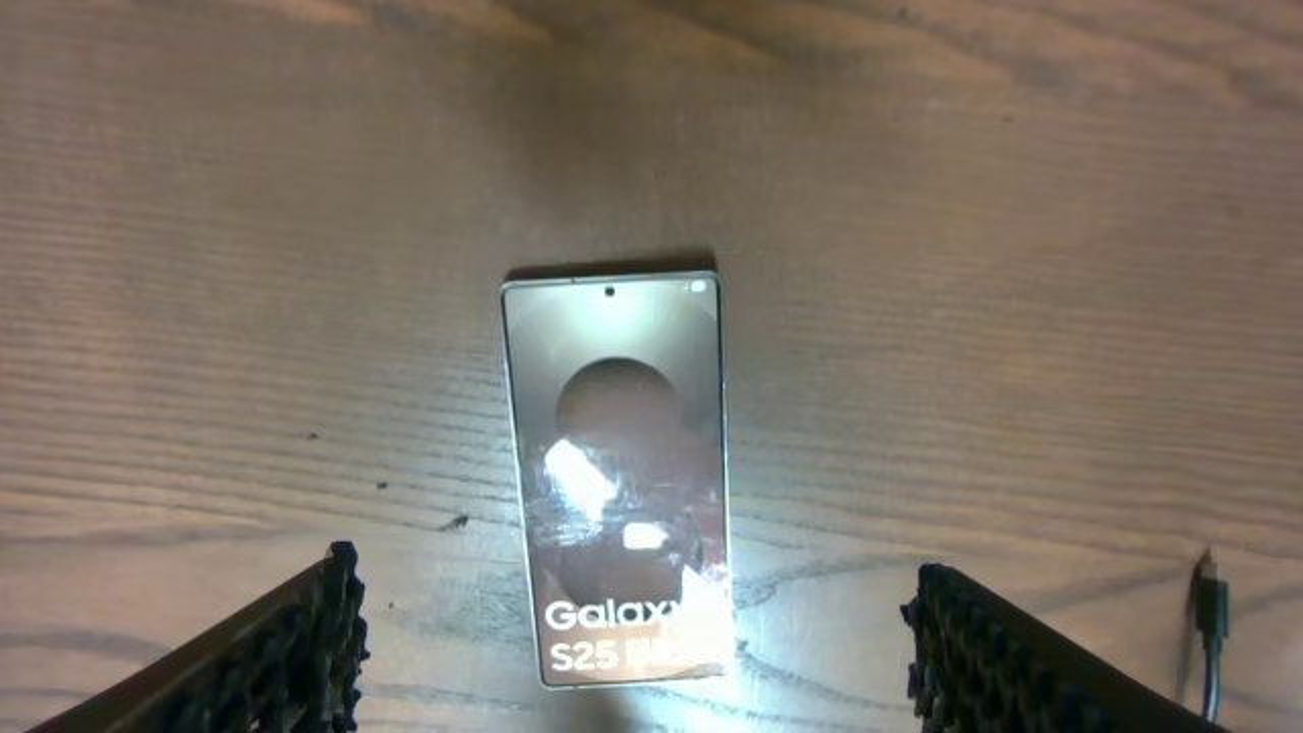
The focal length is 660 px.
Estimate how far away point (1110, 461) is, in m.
0.267
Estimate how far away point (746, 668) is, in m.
0.278
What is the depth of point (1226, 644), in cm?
28.9
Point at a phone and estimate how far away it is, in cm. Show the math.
Position in the image: (613, 336)
Edges: (519, 484), (725, 473)
Size in pixels = sqrt((725 - 519)**2 + (484 - 473)**2) = 206 px
Actual size ~ 7.6 cm
Depth = focal length * actual size / size in pixels = 660 * 7.6 / 206 = 24.3 cm
